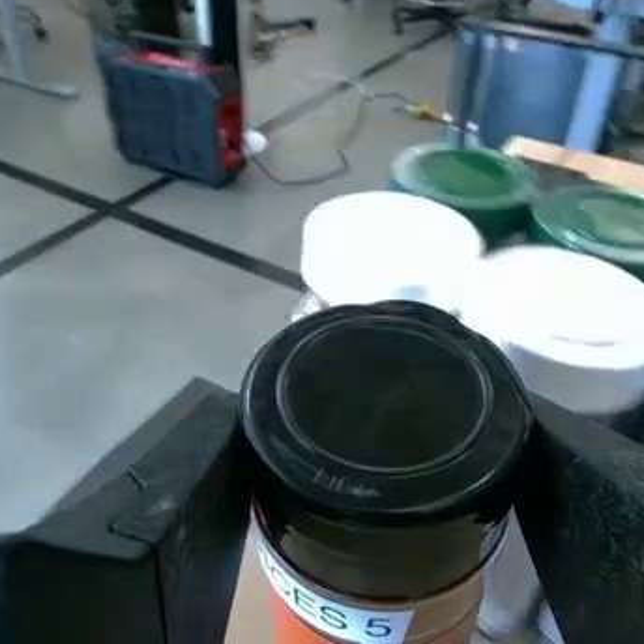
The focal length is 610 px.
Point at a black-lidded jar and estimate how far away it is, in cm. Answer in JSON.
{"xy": [386, 410], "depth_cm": 8.7}
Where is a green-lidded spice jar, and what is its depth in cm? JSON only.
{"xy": [611, 223], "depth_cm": 16.0}
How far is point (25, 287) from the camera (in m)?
1.727
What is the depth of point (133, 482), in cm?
7.0
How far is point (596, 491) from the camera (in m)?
0.072
